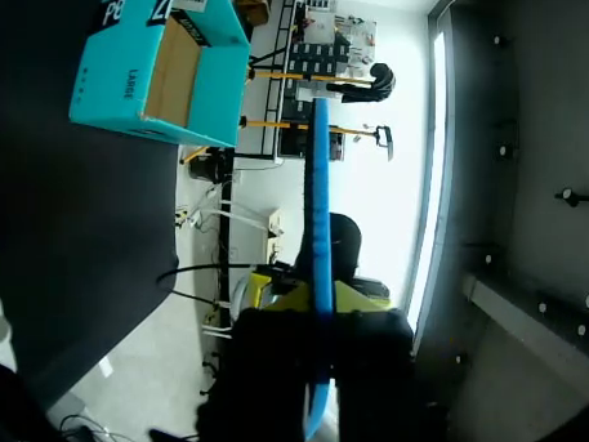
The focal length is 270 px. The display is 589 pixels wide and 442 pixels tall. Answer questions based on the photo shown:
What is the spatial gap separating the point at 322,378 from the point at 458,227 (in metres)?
3.375

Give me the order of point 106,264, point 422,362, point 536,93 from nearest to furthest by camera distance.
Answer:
1. point 106,264
2. point 536,93
3. point 422,362

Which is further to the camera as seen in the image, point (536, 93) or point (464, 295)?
point (464, 295)

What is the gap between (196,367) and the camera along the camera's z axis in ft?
8.430

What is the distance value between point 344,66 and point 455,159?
1.683 metres

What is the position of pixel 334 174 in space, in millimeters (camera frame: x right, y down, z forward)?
(453, -526, 3033)

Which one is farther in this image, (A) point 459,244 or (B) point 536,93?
(A) point 459,244

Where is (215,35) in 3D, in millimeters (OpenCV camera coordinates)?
(-209, -449, 539)

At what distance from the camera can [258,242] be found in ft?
10.794

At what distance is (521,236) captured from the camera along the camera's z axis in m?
2.244

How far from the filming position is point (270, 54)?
258.9cm

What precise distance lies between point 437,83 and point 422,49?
63.8cm

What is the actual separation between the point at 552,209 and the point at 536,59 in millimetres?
1683

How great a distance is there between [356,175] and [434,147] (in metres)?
1.018

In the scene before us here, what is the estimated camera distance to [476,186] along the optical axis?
2.720 m

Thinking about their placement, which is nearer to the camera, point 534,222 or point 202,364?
point 534,222

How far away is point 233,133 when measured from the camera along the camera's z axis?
64.0 cm

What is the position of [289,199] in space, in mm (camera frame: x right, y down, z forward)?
(-59, -252, 3132)

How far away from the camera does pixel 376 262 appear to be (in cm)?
319.6

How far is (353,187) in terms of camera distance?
119.88 inches

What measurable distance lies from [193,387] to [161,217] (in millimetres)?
2725

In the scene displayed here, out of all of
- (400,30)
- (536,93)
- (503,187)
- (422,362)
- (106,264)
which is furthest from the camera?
(422,362)

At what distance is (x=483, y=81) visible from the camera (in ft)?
8.033
